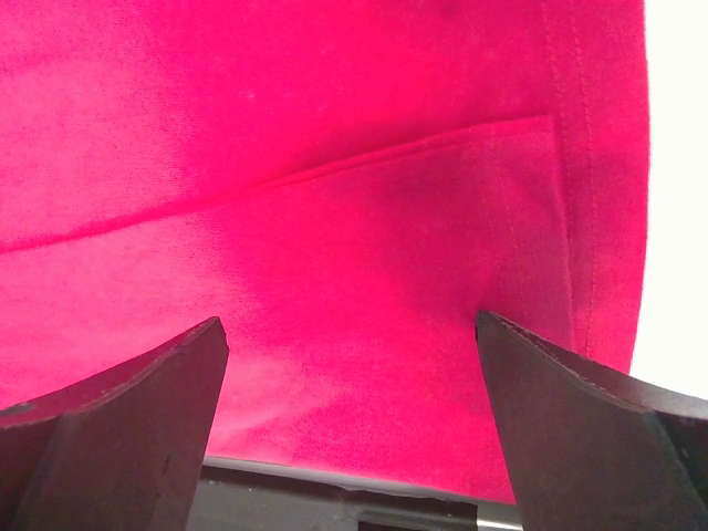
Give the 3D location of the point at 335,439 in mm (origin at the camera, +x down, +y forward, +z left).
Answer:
(81, 208, 9)

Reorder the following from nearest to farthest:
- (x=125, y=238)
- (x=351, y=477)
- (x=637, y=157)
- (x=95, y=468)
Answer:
(x=95, y=468) < (x=637, y=157) < (x=125, y=238) < (x=351, y=477)

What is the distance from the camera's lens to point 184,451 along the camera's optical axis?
11.1 centimetres

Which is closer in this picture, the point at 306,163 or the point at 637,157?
the point at 637,157

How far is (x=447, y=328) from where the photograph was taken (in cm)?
16.1

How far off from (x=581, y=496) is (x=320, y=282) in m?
0.11

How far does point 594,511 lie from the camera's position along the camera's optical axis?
0.08m

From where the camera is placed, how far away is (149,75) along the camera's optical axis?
15.2 centimetres

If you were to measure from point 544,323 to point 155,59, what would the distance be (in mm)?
162

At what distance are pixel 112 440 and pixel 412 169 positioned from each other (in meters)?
0.11

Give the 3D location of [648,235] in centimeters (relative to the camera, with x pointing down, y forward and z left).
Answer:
(-1.1, 12.8, -8.8)

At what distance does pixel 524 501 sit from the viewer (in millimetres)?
111

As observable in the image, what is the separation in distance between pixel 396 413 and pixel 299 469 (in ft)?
0.27

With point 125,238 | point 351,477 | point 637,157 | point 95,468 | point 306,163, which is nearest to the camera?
point 95,468

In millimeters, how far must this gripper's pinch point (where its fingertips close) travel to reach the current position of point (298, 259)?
34

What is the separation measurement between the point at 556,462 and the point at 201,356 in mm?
95

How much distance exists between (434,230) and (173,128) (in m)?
0.10

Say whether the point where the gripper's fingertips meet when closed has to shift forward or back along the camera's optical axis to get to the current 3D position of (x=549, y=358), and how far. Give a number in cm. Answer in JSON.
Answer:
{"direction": "back", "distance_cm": 5.1}

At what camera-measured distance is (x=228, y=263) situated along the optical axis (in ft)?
0.57

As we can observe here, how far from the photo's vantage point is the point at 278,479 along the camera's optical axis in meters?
0.24

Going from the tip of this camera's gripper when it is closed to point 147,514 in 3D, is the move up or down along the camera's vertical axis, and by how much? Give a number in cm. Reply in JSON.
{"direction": "down", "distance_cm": 3.5}

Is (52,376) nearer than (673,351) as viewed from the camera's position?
No

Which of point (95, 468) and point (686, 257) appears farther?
point (686, 257)

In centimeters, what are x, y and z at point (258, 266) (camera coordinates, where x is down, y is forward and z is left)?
(-0.2, 17.1, 3.8)

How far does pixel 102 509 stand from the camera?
0.08m

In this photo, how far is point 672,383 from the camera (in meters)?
0.15

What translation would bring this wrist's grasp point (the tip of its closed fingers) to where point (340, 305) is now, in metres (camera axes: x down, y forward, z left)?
(-0.004, 0.020, 0.005)
